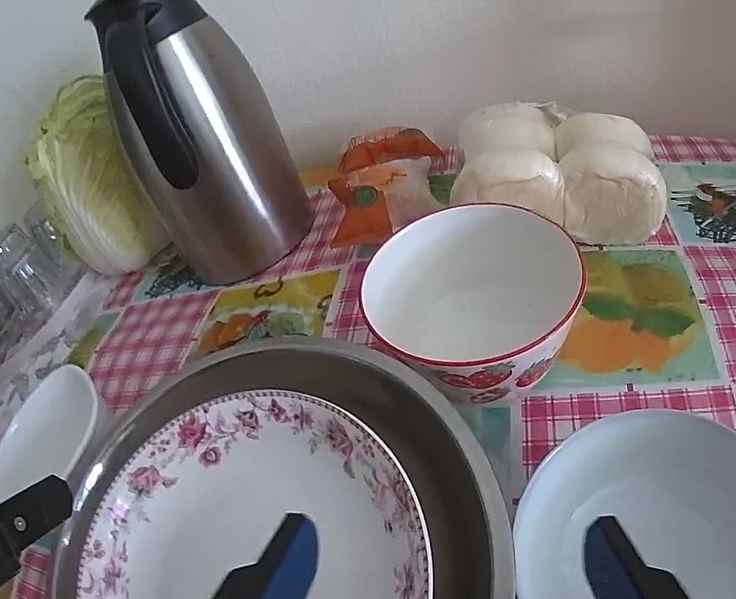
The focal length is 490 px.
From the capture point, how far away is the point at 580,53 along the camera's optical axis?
16.07 inches

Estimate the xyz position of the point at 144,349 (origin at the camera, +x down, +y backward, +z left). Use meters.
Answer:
(0.035, -0.383, 0.193)

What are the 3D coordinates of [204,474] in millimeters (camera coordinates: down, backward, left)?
(87, -231, 88)

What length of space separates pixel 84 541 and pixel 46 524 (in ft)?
0.235

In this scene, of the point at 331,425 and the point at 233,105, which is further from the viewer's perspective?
the point at 233,105

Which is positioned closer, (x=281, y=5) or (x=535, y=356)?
(x=535, y=356)

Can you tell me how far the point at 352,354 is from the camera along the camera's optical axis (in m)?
0.227

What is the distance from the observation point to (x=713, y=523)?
0.465ft

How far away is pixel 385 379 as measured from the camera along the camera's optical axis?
21.3 cm

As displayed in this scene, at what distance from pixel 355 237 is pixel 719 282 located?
26.0 centimetres

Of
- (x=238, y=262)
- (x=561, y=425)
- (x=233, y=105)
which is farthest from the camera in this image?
(x=238, y=262)

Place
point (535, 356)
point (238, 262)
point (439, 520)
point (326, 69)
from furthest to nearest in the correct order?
point (326, 69), point (238, 262), point (535, 356), point (439, 520)

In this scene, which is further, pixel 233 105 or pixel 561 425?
pixel 233 105

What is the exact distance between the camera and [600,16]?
37.7 cm

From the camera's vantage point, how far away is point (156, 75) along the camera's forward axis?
0.257 meters

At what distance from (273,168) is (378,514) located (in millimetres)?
293

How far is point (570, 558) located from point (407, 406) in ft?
0.308

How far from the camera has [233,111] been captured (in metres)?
0.342

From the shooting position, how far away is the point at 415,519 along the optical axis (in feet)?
0.531

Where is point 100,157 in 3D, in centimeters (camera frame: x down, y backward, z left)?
(-13.9, -38.4, 24.7)

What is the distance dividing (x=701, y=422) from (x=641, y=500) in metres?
0.042

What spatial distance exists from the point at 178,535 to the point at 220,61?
1.044 ft

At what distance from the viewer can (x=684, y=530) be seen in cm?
14.8
